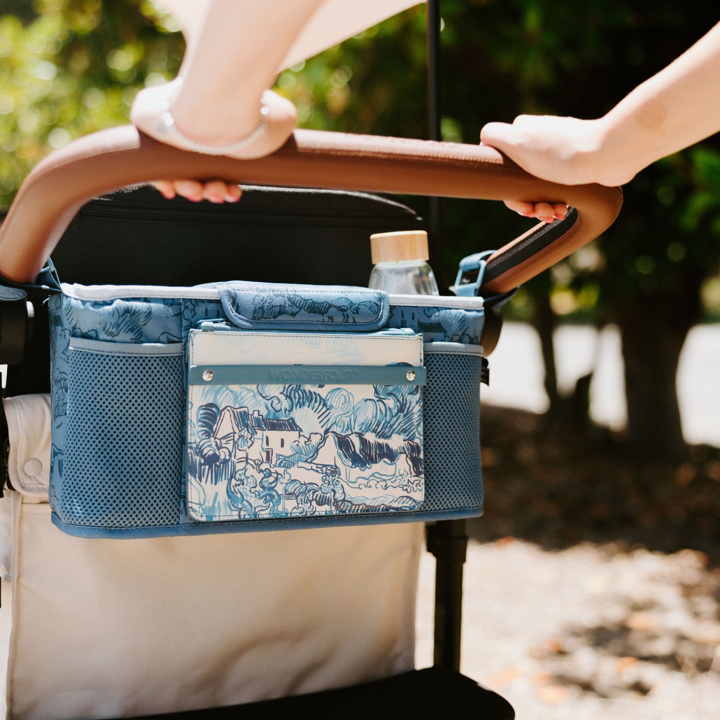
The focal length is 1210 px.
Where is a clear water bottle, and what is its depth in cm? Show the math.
Position in the image: (402, 263)
Edges: (378, 233), (426, 294)
Size in the image = √((426 − 378)² + (294 − 233)²) = 78 px
True size ≈ 7.1 cm
Distance = focal length × true size ÷ size in the image = 1210 × 7.1 ÷ 78 = 110.1 cm
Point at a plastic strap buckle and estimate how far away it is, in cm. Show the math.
Position in the image: (471, 274)
Edges: (459, 296), (486, 250)
Size in the image = √((486 − 459)² + (296 − 250)²) = 53 px
True size ≈ 5.0 cm
Distance = focal length × true size ÷ size in the image = 1210 × 5.0 ÷ 53 = 114.2 cm
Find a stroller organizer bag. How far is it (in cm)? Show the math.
Position in the image: (262, 408)
Edges: (53, 412), (478, 404)
Size in the image = √((478 − 53)² + (412 − 404)²) = 425 px
True size ≈ 33.5 cm
Distance = focal length × true size ÷ size in the image = 1210 × 33.5 ÷ 425 = 95.4 cm
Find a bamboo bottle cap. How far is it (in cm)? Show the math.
Position in the image: (399, 246)
Edges: (370, 248), (427, 244)
Size in the image = √((427 − 370)² + (248 − 244)²) = 57 px
True size ≈ 5.1 cm
Distance = focal length × true size ÷ size in the image = 1210 × 5.1 ÷ 57 = 108.3 cm
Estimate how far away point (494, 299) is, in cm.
109.6
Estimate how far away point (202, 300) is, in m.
0.951
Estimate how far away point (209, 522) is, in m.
0.947
